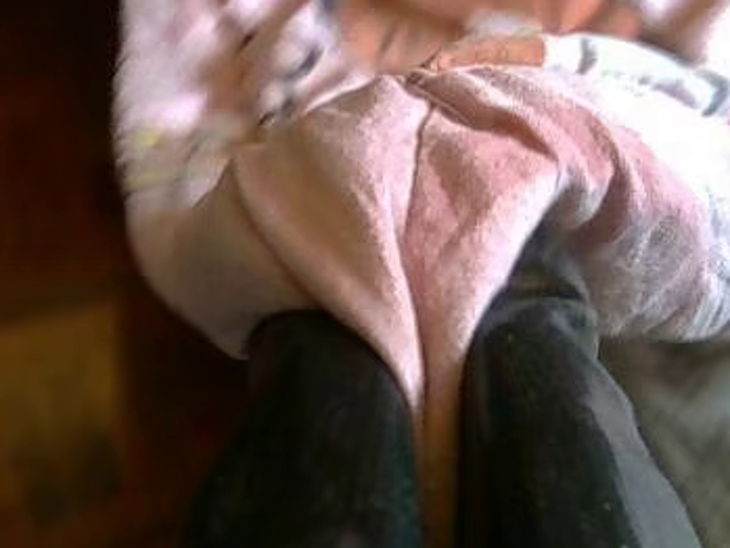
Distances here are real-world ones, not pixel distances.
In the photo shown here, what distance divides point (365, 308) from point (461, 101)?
33 millimetres

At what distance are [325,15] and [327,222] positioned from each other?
14.62 inches

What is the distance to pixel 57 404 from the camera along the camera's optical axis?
0.809 m

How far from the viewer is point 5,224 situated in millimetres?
855

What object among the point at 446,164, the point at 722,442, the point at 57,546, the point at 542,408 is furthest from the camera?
the point at 57,546

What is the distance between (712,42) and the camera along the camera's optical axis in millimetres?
501

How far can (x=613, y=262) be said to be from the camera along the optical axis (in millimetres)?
96

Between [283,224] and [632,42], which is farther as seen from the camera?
[632,42]

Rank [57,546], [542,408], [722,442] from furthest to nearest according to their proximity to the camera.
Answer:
[57,546]
[722,442]
[542,408]

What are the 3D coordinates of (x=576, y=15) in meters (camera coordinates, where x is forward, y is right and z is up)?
(0.471, 0.116, 0.143)

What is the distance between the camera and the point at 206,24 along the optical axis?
0.420 metres

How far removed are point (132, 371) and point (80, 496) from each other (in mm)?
129

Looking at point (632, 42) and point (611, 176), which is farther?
point (632, 42)

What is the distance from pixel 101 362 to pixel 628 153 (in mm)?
796

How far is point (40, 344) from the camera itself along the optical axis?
32.44 inches

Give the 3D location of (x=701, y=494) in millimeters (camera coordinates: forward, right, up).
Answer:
(409, 165, -109)

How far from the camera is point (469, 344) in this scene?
0.226ft

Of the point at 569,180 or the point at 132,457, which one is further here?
the point at 132,457

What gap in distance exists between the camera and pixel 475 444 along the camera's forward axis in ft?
0.203

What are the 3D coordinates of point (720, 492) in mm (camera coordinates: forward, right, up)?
(406, 173, -107)

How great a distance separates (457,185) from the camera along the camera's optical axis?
0.079 m

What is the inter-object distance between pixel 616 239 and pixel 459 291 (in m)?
0.032
